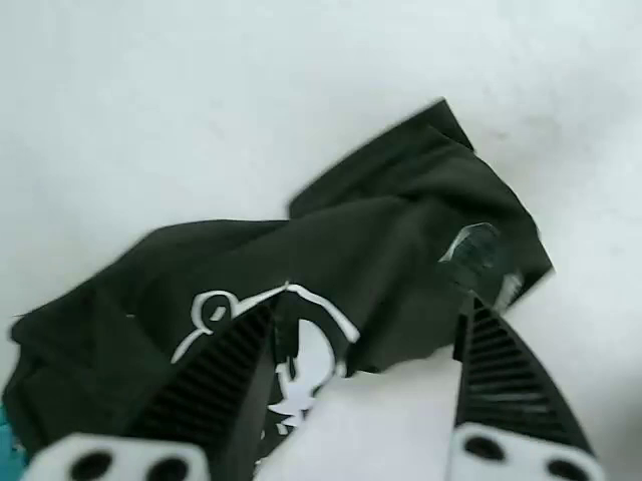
Tell me how far into the scene pixel (x=386, y=79) sits, measured from the camera. Give it in cm.
26
depth check: pixel (x=47, y=279) vs pixel (x=595, y=218), which is farther
pixel (x=47, y=279)
Measure pixel (x=211, y=133) to pixel (x=202, y=406), straight line. Give it in cm.
22
How far is pixel (x=397, y=399) from me, looking through this camera? Give it in cm.
28
Verify: pixel (x=211, y=133) has smaller depth from the camera than pixel (x=202, y=406). Reply YES or NO.
NO
Report the depth value at pixel (x=345, y=37). Give it in cm.
26
